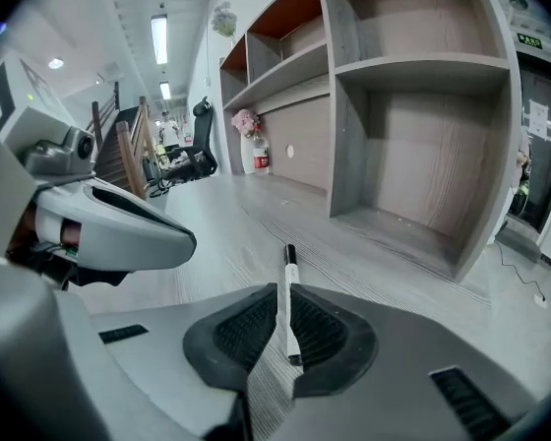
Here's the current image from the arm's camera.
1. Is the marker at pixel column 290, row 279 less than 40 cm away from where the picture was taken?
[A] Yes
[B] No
A
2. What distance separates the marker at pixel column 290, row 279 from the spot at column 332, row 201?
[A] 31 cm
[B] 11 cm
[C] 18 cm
C
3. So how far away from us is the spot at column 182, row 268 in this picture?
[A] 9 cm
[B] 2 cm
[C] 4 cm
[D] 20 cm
D
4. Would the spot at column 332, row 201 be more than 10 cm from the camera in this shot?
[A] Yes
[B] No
A
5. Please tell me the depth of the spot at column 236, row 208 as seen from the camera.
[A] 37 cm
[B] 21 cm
A
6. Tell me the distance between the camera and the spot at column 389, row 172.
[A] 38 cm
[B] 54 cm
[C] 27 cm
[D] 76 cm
C
